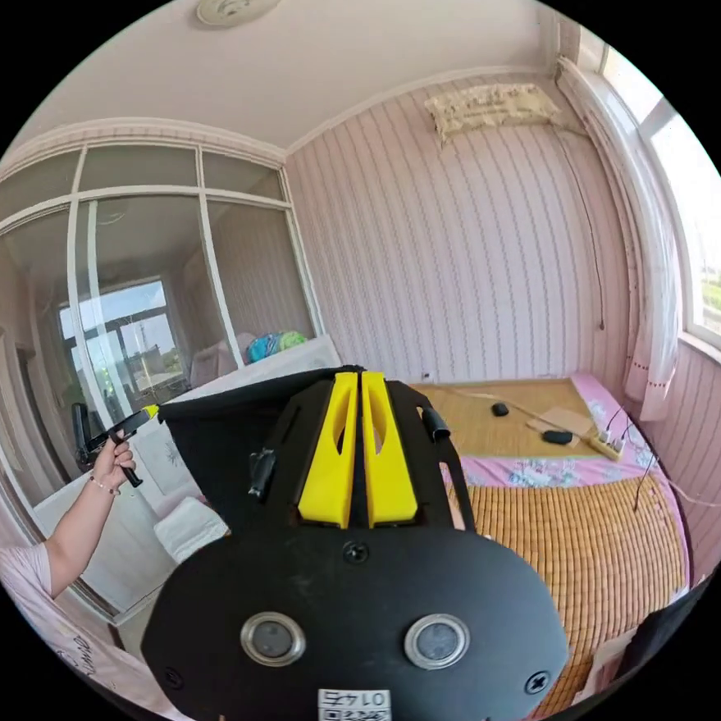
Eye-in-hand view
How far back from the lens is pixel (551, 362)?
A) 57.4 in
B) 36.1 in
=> A
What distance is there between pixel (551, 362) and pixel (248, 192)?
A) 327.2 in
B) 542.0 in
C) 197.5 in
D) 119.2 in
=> D
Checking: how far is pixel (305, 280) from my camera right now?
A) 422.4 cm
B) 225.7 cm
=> B
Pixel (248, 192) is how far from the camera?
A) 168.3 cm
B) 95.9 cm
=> A
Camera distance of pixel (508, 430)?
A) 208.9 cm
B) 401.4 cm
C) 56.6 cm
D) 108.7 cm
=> D
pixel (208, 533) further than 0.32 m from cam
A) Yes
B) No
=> A
